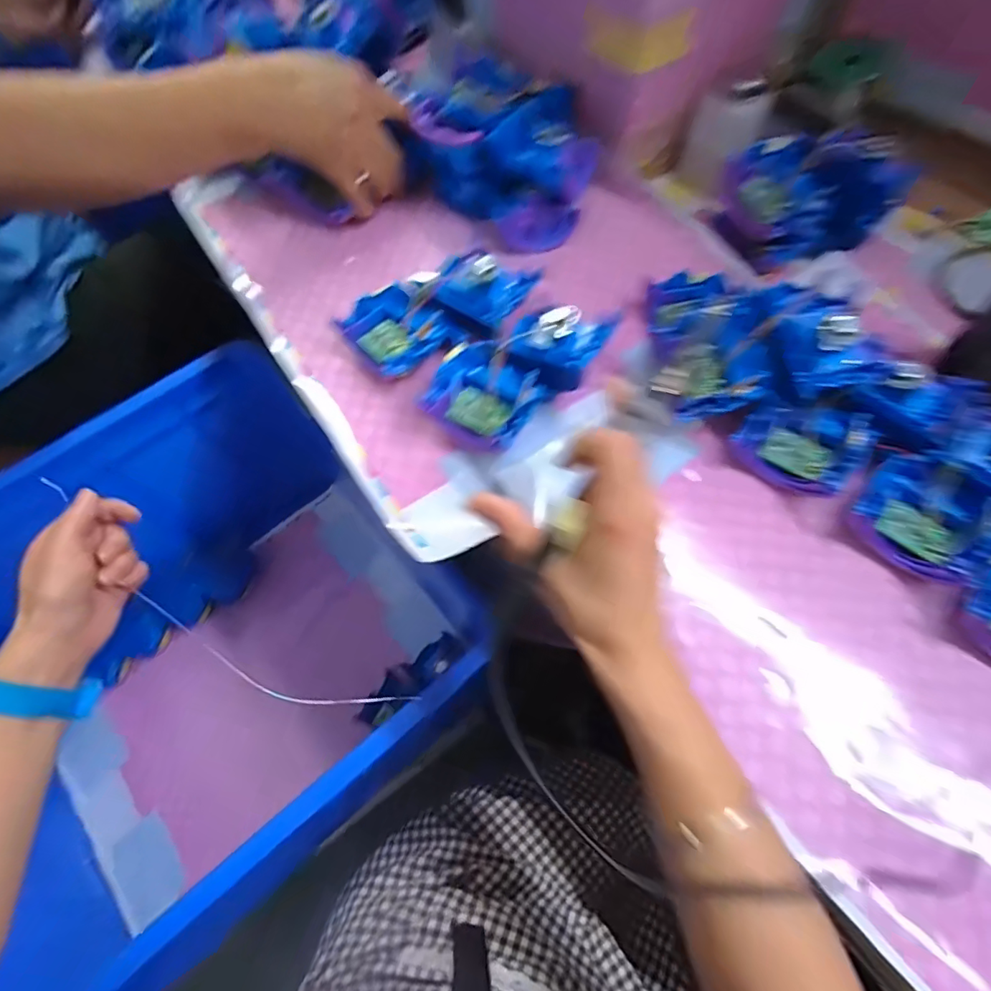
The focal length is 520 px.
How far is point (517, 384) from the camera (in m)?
0.415
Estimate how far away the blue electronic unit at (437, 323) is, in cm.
46.0
